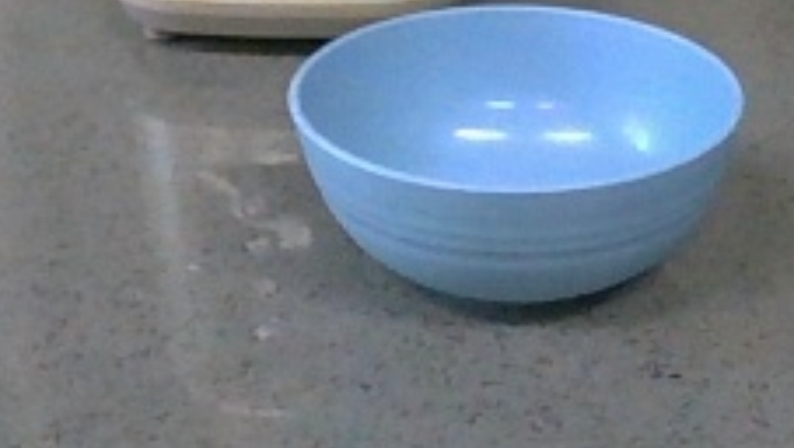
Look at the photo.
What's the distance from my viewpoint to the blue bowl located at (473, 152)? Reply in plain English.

Measured from the camera, the blue bowl located at (473, 152) is 47.2 centimeters away.

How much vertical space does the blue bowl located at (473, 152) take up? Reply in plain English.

As it sits, the blue bowl located at (473, 152) is 5.6 centimeters tall.

